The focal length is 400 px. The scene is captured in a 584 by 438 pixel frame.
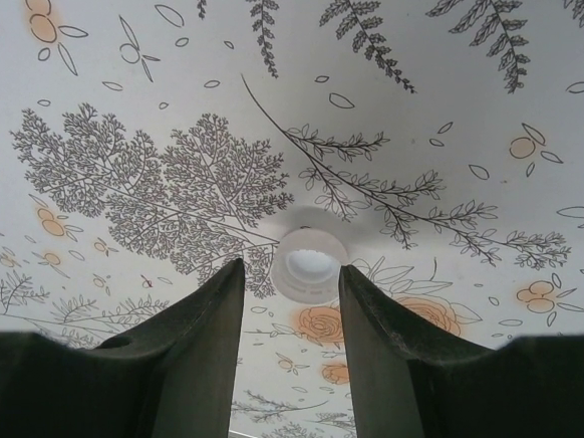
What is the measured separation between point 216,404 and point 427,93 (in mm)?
105

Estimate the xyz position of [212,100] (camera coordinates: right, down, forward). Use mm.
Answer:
(-28, -41, 137)

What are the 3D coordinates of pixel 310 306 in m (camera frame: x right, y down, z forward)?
(0.009, 0.041, 0.186)

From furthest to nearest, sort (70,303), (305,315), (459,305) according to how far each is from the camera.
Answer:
(70,303) → (305,315) → (459,305)

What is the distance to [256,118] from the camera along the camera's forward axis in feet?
0.449

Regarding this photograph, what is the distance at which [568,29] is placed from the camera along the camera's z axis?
0.336 ft

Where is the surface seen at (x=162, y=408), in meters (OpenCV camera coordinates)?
(-0.019, 0.028, 0.059)

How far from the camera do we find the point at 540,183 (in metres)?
0.128

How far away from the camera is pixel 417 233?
0.491 feet

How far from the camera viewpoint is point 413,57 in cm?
11.5

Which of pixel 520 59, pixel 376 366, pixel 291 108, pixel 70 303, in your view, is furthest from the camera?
pixel 70 303

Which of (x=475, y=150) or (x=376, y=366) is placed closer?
(x=376, y=366)

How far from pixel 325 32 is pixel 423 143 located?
1.84 inches

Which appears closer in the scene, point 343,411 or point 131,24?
point 131,24

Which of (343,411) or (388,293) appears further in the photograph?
(343,411)

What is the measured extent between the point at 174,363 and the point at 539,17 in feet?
0.393

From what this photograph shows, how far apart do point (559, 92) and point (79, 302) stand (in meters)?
0.245

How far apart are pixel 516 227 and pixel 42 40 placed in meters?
0.179

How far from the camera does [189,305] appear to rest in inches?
3.87

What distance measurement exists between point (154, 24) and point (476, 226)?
0.130 metres

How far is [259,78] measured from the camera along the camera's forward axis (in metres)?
0.128

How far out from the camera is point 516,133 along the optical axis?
0.120m

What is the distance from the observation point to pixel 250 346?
0.215 metres
